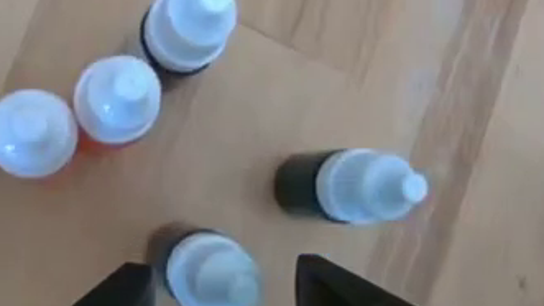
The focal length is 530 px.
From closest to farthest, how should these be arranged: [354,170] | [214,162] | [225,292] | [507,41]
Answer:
[225,292] → [354,170] → [214,162] → [507,41]

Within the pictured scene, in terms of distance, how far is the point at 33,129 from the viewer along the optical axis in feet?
0.282

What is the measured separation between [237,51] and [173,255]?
0.207ft

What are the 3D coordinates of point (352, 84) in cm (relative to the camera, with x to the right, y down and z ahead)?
(2.2, -2.0, 16.2)

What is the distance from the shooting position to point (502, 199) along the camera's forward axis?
18.3cm

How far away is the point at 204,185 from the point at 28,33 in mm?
59

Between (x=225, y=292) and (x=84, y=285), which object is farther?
(x=84, y=285)

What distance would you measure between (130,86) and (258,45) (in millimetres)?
64

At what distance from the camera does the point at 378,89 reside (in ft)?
0.545

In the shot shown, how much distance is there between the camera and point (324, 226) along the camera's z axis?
0.156 metres

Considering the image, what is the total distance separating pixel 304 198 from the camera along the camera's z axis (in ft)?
0.452

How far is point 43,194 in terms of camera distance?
124 millimetres

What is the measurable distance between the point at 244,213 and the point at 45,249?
0.054 metres

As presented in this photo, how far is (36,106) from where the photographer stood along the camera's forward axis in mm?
86

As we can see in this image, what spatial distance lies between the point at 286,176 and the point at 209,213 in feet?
0.075

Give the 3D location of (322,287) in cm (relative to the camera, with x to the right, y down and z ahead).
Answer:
(0.8, 2.3, 9.2)

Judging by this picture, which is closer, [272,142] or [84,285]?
[84,285]

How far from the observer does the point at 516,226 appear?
0.185 metres

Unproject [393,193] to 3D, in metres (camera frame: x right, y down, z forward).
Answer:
(0.024, 0.008, 0.115)

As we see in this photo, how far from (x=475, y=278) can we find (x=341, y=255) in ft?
0.159

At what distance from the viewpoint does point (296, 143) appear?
0.154 metres

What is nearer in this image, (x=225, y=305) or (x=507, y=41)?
(x=225, y=305)

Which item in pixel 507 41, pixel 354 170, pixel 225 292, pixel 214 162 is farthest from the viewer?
pixel 507 41
